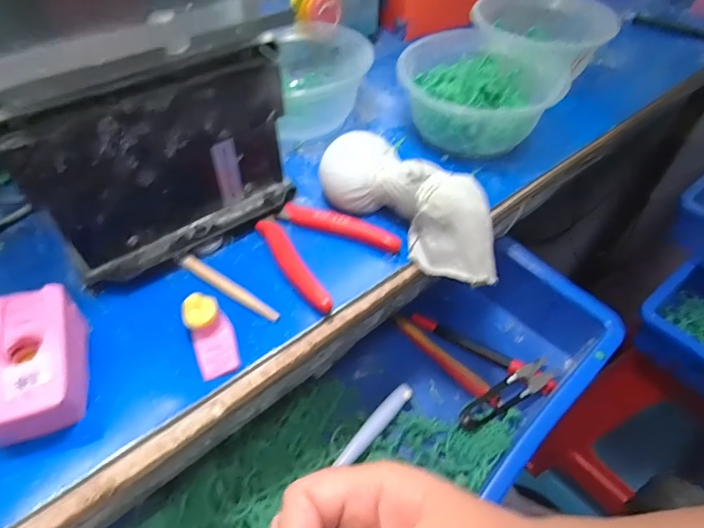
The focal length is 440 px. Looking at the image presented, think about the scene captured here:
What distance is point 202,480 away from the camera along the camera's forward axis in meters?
0.329

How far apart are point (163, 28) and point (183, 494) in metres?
0.300

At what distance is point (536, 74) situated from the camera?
385mm

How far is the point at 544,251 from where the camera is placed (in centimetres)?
100.8

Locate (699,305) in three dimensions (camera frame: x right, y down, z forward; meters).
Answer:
(0.465, 0.055, 0.595)

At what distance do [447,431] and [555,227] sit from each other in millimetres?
724

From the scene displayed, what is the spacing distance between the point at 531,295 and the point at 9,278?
417 mm

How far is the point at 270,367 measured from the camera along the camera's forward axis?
10.37 inches

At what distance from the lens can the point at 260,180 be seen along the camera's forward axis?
0.329 metres

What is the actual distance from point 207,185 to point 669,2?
678 mm

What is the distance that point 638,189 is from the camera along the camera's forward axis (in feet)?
2.733

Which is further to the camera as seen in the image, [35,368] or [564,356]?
[564,356]

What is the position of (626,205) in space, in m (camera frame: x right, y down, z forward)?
(0.539, -0.115, 0.871)

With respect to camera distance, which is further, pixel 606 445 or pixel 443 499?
pixel 606 445

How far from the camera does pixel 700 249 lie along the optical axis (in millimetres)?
577

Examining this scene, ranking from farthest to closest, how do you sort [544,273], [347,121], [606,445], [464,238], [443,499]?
[606,445], [347,121], [544,273], [464,238], [443,499]

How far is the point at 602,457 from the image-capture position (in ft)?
3.508

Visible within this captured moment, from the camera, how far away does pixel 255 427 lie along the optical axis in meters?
0.361

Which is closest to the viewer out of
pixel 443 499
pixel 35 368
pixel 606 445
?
pixel 443 499

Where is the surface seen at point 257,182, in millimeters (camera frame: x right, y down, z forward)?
(-69, -60, 328)

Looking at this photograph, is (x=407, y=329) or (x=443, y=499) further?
(x=407, y=329)

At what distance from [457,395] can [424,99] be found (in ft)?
0.841

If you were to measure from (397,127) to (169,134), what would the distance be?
8.86 inches
